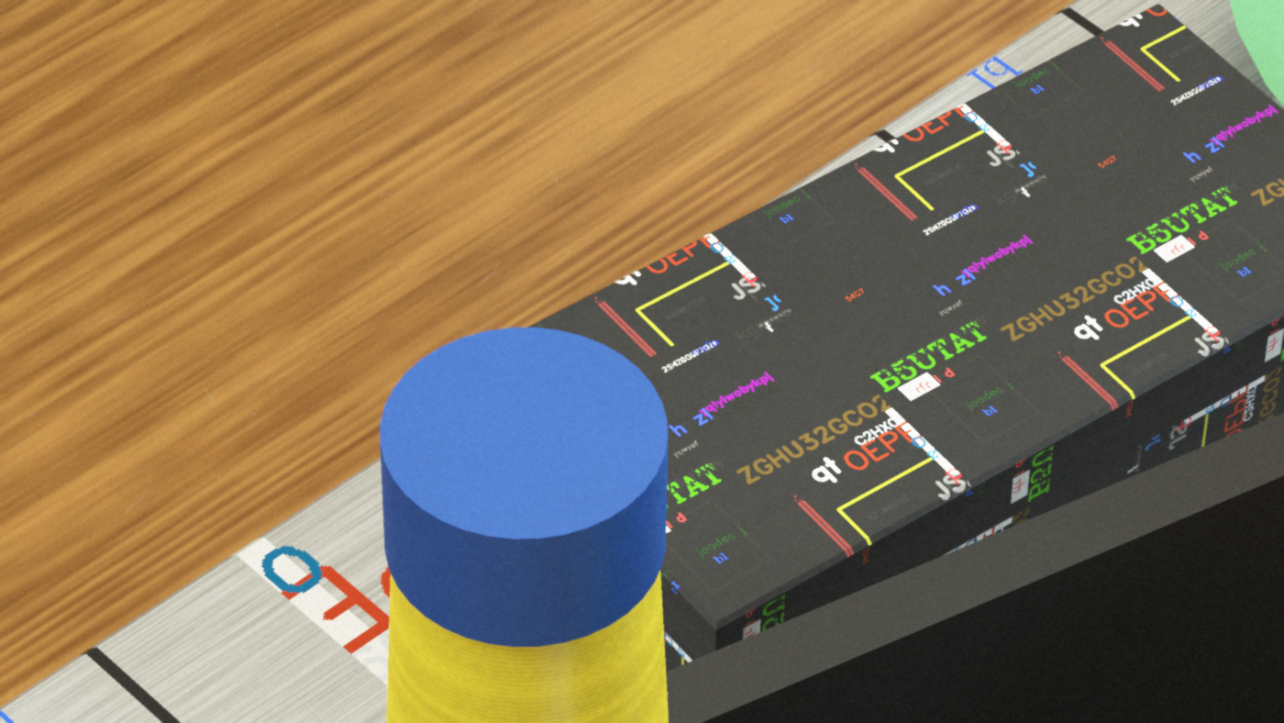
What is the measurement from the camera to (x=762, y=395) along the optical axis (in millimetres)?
777

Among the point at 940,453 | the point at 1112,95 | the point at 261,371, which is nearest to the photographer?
the point at 940,453

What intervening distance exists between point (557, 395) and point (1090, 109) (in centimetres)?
31.9

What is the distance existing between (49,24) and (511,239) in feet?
0.750

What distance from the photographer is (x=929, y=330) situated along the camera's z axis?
787 mm

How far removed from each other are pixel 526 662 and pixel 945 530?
0.255m

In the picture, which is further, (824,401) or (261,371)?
(261,371)

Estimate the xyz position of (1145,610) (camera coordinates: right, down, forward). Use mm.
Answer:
(74, 37, 728)

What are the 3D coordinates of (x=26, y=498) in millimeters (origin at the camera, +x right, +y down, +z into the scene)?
(-232, 52, 1863)

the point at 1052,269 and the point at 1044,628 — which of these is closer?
the point at 1044,628

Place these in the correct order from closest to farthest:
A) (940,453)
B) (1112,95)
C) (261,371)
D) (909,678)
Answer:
1. (909,678)
2. (940,453)
3. (1112,95)
4. (261,371)

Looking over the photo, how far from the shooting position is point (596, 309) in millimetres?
790

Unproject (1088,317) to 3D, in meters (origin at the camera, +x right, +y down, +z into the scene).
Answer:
(0.071, -0.007, 0.790)

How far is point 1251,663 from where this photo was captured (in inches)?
29.65

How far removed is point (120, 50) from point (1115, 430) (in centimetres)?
129.2

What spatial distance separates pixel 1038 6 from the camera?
2057mm

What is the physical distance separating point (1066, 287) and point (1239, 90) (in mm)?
56

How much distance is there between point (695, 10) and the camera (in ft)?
6.736

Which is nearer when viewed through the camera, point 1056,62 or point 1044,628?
point 1044,628

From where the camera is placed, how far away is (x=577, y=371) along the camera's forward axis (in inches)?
20.51

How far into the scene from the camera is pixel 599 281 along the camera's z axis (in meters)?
1.944

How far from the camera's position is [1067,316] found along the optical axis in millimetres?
790

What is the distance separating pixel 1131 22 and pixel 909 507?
11.8 centimetres
